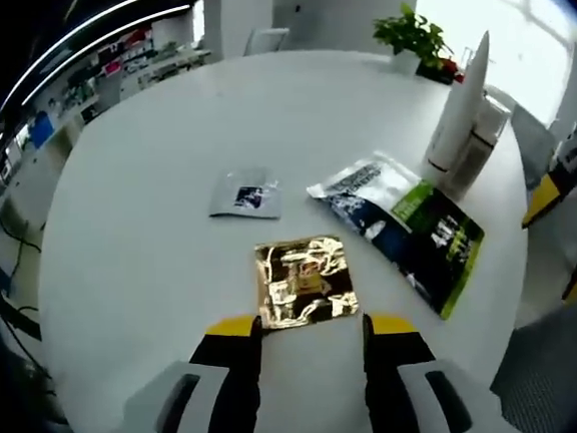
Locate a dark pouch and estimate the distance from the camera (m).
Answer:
[405, 230], 0.157 m

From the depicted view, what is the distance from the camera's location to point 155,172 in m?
0.22

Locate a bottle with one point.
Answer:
(480,144)

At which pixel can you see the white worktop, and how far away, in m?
(144, 159), 0.241 m

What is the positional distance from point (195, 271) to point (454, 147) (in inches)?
9.62

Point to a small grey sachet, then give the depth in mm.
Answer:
(247,194), 187 mm

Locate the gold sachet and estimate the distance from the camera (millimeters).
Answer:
(304,281), 136 millimeters

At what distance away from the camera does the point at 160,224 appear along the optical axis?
0.557 ft

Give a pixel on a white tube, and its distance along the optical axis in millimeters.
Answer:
(462, 104), 114 millimeters

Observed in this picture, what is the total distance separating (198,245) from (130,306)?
3.11 inches

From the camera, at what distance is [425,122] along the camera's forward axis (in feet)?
1.02

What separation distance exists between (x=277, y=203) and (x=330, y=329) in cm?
10.8

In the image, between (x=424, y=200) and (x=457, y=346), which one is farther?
(x=424, y=200)

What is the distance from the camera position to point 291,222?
168 mm

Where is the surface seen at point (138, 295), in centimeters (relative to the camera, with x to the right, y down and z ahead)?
(-11.9, 5.9, 12.7)

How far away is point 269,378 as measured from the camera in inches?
3.82

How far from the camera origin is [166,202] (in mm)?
186

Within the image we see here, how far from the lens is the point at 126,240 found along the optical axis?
0.16 m

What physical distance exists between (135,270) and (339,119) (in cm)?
31.1

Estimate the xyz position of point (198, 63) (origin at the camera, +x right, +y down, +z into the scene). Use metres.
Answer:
(-1.307, -2.151, 2.219)

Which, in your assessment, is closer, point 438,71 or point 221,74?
point 221,74

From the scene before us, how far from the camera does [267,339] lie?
0.11 meters

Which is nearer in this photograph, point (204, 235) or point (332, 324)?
point (332, 324)
